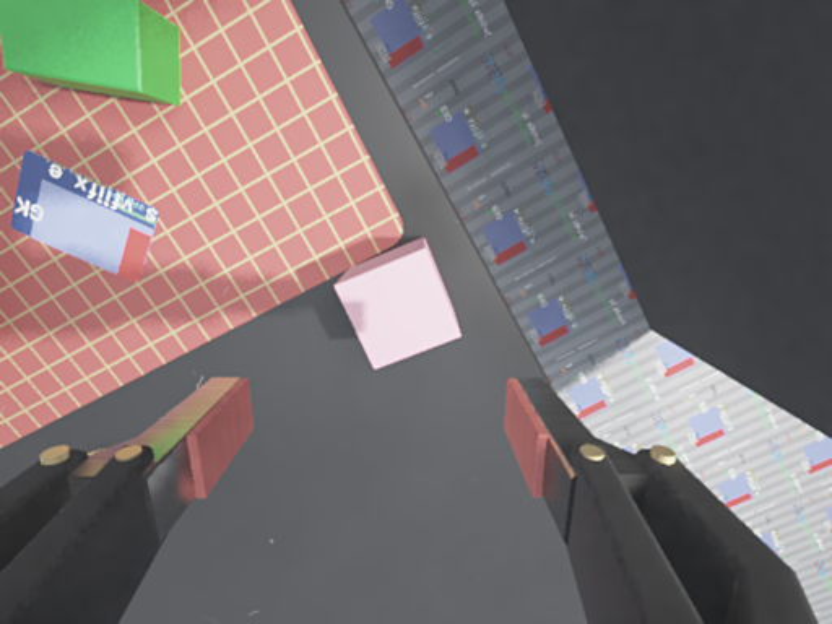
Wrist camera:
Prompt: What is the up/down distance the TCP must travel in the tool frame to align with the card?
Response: Up 5.2 centimetres

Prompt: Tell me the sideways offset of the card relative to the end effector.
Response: Left 20.4 centimetres

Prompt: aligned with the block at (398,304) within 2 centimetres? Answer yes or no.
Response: Yes

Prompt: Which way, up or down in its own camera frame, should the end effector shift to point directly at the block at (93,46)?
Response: Up

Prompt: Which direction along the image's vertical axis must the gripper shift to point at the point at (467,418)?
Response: Down

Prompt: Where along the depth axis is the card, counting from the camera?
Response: 26.4 centimetres

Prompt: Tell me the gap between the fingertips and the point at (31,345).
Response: 31.0 centimetres

